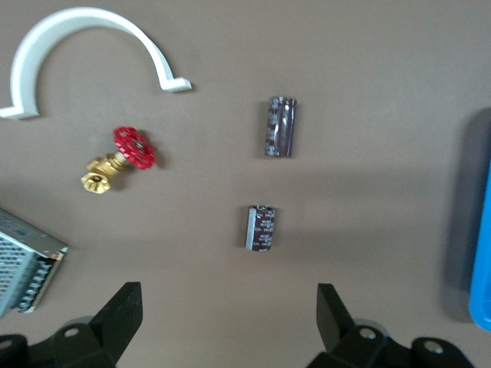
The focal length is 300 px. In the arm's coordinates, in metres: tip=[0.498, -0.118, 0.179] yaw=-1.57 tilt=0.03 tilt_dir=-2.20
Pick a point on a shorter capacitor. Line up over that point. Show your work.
Shorter capacitor: pixel (261, 228)
Spot straight below the gripper: (236, 223)
Error right in the image: about 0.028 m
Error up in the image: about 0.002 m
Image right, in the arm's axes = (cos(yaw), sin(yaw)) = (cos(-1.57), sin(-1.57)) = (0.001, -1.000)
Image up, in the arm's axes = (-sin(yaw), cos(yaw)) = (1.000, 0.001)
Move = error right * image right + error up * image up = 0.028 * (0.001, -1.000) + 0.002 * (1.000, 0.001) = (0.002, -0.028) m
Goal = tip + move = (0.498, -0.118) + (0.002, -0.028) = (0.500, -0.146) m
Distance to move = sqrt(0.002^2 + (-0.028)^2) = 0.028 m
Lined up before moving (within 0.02 m)? 0.028 >= 0.02, so no
